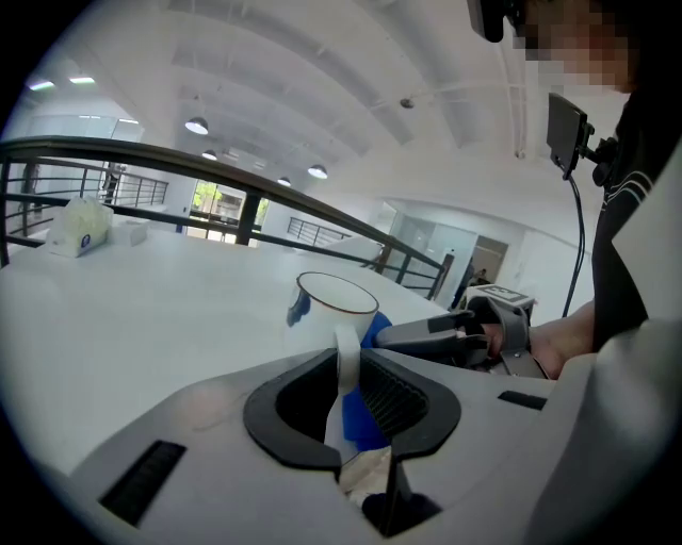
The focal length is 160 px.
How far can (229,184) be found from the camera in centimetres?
50.1

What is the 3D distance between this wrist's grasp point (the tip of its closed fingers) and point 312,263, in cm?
56.8

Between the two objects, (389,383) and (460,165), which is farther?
(460,165)

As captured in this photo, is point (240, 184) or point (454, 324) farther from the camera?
point (240, 184)

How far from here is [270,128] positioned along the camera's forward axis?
3750mm

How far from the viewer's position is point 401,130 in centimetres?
317.6

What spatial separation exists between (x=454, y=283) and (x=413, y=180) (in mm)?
3328

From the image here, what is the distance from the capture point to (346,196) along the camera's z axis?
5161mm

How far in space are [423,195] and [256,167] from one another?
623.3 cm

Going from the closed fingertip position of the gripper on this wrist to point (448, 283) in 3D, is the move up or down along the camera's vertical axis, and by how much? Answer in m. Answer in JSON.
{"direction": "down", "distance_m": 0.358}

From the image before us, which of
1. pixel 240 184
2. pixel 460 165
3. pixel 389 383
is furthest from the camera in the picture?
pixel 460 165

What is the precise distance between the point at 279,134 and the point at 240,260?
5972mm

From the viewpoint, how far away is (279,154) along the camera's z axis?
4.96 m

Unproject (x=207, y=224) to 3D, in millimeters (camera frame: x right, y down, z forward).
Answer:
(-541, -184, 505)

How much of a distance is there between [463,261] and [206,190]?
30.359 ft

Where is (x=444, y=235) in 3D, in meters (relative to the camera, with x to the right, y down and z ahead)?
(3.287, -1.164, 4.769)

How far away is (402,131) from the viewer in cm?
320.6

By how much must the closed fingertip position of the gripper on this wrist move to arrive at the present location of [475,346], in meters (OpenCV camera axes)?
(0.120, 0.021, 0.014)

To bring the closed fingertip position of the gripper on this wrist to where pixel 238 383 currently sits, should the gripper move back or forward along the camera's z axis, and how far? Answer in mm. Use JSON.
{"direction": "back", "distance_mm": 52}

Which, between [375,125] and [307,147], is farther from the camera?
[307,147]

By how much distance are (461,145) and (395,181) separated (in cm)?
186.4

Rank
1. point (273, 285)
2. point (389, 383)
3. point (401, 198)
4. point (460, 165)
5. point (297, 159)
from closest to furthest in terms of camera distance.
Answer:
point (389, 383) → point (273, 285) → point (460, 165) → point (401, 198) → point (297, 159)

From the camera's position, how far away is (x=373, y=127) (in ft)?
10.90

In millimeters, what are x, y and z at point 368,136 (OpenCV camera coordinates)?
(640, -3774, 3724)

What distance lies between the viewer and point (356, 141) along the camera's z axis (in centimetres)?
401.4

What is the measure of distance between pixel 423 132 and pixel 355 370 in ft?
15.82

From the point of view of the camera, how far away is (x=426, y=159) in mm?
3237
